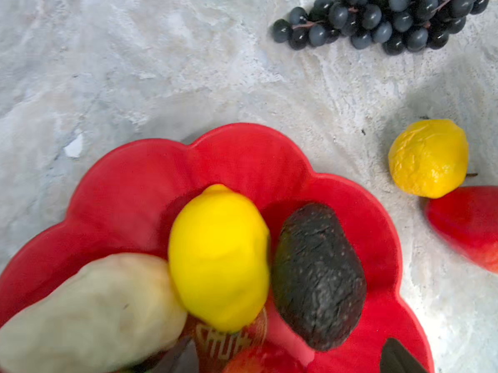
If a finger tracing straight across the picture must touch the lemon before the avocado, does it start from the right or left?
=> left
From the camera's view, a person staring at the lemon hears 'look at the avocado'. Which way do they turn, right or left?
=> right
